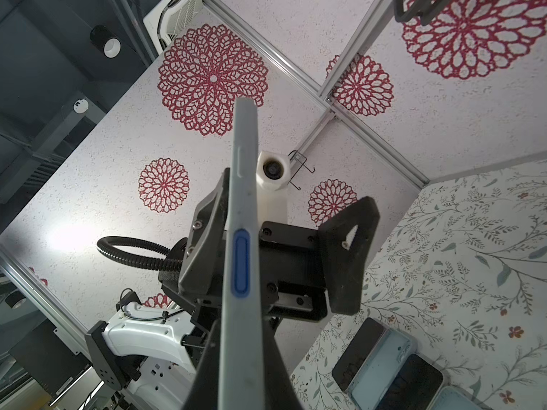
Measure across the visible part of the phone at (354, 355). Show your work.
True span ≈ 14.7 cm
Opposite edges: (336, 383), (377, 322)
Apparent span = √((377 - 336)² + (383 - 322)²) = 73 px
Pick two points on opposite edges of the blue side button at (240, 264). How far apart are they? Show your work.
True span ≈ 1.9 cm
Opposite edges: (240, 297), (241, 229)
Apparent span = √((241 - 240)² + (297 - 229)²) = 68 px
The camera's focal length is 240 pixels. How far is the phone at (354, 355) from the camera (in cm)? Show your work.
Depth = focal length · true span / apparent span = 240 · 14.7 / 73 = 48.3 cm
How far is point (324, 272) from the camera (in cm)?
18.4
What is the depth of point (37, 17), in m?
2.277
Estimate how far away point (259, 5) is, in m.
0.733
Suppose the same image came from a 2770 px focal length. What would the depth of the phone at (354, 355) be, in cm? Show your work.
Depth = focal length · true span / apparent span = 2770 · 14.7 / 73 = 557.8 cm
